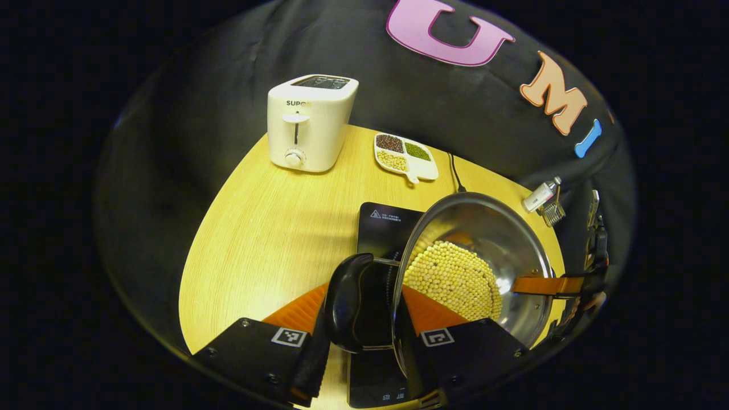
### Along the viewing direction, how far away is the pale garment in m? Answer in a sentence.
I can't find the pale garment in this picture.

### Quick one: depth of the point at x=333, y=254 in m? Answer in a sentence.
The scene depth at the point at x=333, y=254 is 0.226 m.

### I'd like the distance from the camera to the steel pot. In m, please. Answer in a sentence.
In this image, the depth of the steel pot is roughly 0.215 m.

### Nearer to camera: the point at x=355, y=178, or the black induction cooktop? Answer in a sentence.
In this photo, of the point at x=355, y=178 and the black induction cooktop, the one closer to the camera is the black induction cooktop.

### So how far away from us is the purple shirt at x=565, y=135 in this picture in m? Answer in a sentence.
I don't see a purple shirt.

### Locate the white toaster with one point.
x=310, y=122

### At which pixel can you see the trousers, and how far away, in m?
I can't spot any trousers.

